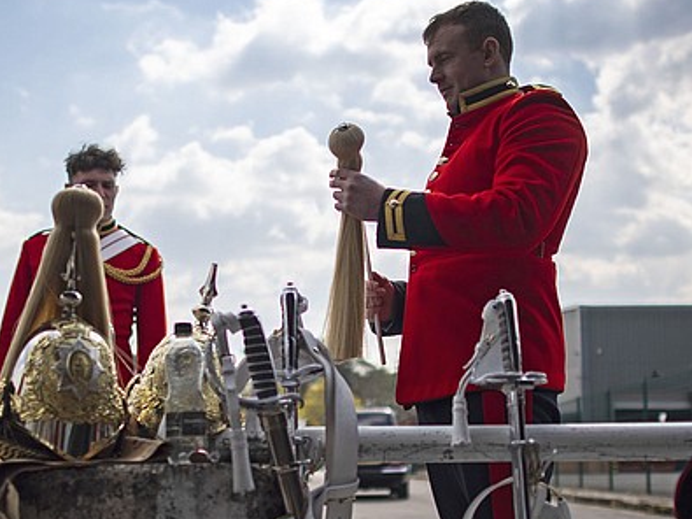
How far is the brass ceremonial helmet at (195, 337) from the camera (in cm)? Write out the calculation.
Endpoints: (210, 264), (220, 432)
Real span ≈ 36.6 cm
Apparent span = √((220 − 210)² + (432 − 264)²) = 168 px
Focal length ≈ 1140 px
Distance = focal length × real span ÷ apparent span = 1140 × 36.6 ÷ 168 = 248.4 cm
